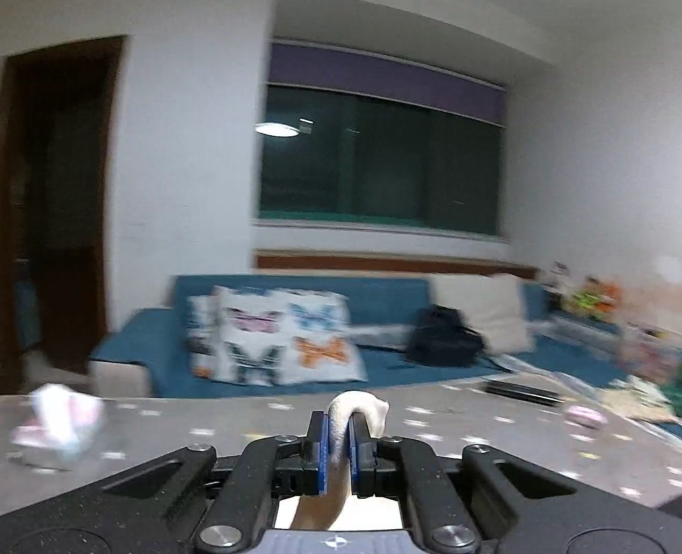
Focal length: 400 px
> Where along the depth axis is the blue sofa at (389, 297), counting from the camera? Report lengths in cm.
Looks like 209.9 centimeters.
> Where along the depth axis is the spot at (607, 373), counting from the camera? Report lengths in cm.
165.8 centimeters, roughly.
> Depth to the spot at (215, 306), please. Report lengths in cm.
The camera is 177.6 centimeters from the spot at (215, 306).
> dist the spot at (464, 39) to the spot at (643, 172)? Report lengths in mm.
About 1496 millimeters, straight-line.
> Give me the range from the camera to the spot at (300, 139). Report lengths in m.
Approximately 2.741 meters.
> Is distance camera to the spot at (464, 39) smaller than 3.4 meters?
Yes
